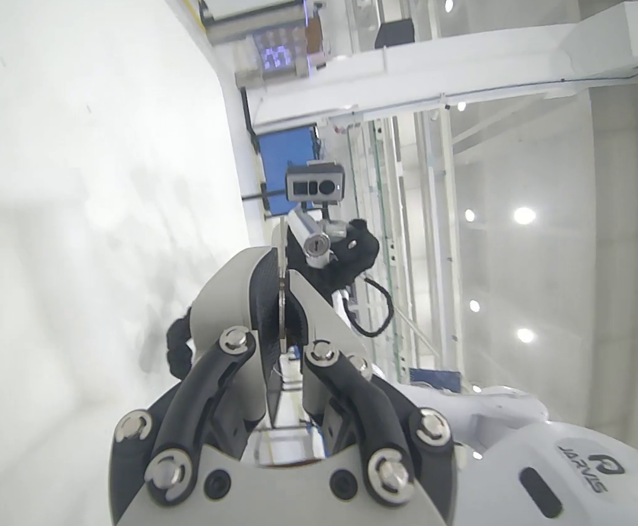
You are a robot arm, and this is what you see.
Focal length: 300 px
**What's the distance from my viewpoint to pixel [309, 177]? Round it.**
~0.3 m

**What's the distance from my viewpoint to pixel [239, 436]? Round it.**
~0.1 m

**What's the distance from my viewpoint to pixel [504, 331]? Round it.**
~4.8 m

